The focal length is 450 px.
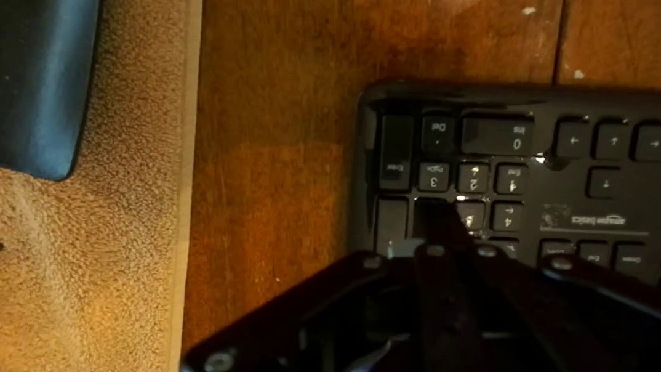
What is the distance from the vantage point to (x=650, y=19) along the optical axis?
205mm

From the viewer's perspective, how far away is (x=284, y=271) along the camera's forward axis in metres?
0.253

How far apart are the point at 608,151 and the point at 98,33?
235mm

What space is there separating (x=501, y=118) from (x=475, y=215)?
0.048 metres

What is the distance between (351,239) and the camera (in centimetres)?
23.2

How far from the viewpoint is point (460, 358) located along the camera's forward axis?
0.255ft

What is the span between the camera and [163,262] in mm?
249

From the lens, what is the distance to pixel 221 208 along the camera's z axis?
243 mm

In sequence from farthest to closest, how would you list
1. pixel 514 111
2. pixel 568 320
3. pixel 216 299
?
pixel 216 299 → pixel 514 111 → pixel 568 320

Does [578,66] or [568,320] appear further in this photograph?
[578,66]

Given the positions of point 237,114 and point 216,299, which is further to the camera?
point 216,299

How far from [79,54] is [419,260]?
0.164 metres

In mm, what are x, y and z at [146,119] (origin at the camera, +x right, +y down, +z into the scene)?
(-89, -33, 224)

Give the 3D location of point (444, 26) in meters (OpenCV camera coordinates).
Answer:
(0.054, -0.075, 0.210)

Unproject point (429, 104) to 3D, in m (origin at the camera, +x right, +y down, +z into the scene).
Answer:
(0.047, -0.038, 0.209)

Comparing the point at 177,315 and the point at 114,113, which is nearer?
the point at 114,113

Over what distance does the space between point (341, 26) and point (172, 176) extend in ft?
0.370

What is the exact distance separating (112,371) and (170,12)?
0.204 m

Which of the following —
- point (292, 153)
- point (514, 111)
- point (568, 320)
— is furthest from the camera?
point (292, 153)

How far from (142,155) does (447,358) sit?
196mm

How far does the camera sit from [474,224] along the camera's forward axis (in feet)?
0.717

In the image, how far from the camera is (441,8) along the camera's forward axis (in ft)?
0.683

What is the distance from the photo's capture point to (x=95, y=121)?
0.739 feet
